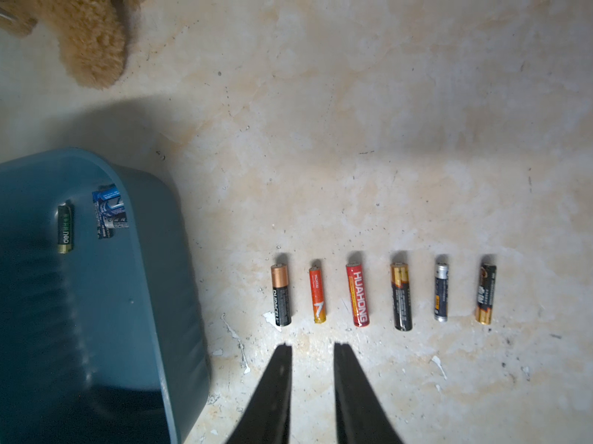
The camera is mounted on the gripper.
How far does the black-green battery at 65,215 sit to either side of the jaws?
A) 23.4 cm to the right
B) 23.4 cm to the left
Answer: B
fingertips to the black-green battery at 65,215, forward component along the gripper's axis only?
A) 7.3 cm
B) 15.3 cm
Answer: B
